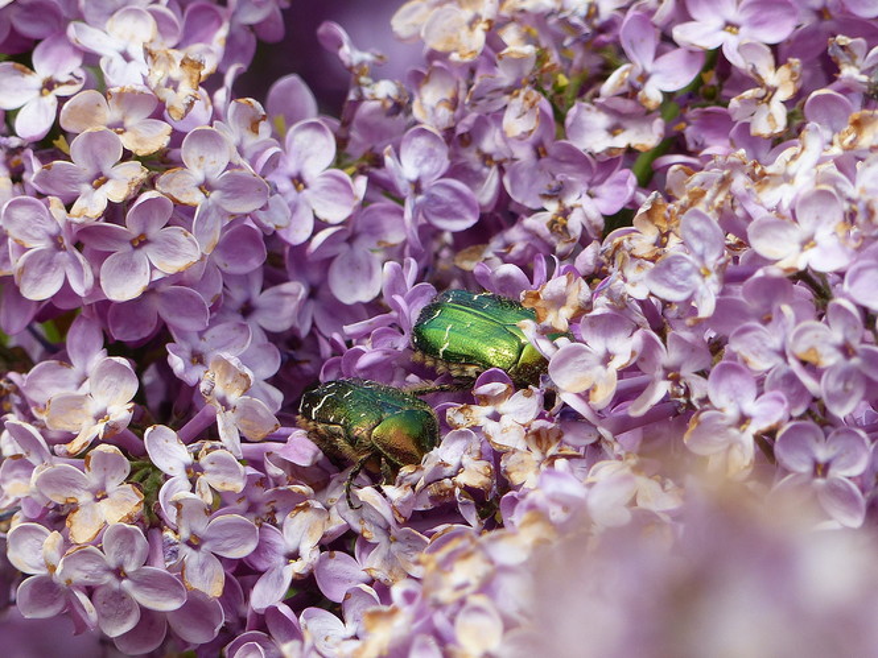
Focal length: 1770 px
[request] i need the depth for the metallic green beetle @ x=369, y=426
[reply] 21.4 cm
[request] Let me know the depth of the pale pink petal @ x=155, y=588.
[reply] 20.9 cm
